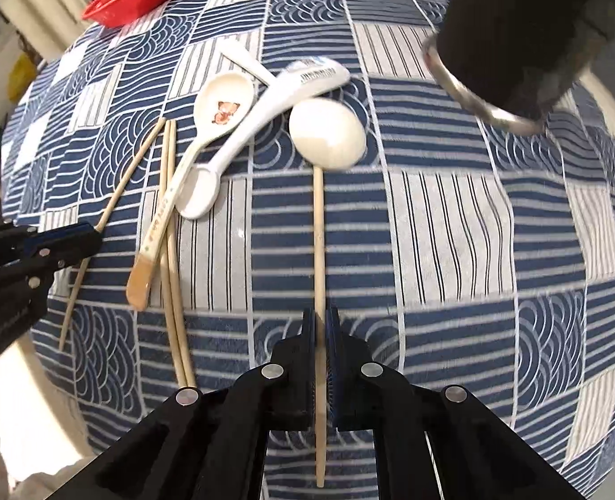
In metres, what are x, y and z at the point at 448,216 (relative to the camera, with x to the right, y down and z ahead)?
(0.075, -0.018, 0.134)

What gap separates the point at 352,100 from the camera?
0.501ft

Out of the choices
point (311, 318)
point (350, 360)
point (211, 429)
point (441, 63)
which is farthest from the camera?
point (441, 63)

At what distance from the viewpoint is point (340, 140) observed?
5.41 inches

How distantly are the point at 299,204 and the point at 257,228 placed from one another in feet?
0.082

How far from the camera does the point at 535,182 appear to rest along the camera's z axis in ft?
0.433

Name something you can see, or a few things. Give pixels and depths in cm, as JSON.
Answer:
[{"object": "long spoon", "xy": [320, 229], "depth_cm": 13.7}]

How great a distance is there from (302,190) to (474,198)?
0.098 meters

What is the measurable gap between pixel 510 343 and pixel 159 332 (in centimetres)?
19.8

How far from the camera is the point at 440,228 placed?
0.436 feet

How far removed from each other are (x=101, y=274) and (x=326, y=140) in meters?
0.165

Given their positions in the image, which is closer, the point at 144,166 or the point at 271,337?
the point at 271,337

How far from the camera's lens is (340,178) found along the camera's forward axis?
0.143 metres

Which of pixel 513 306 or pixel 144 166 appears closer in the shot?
pixel 513 306

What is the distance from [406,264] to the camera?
0.131 meters

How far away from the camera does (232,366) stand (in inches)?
5.08

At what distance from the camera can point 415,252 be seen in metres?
0.132

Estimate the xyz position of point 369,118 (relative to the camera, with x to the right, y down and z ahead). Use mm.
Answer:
(37, -79, 149)
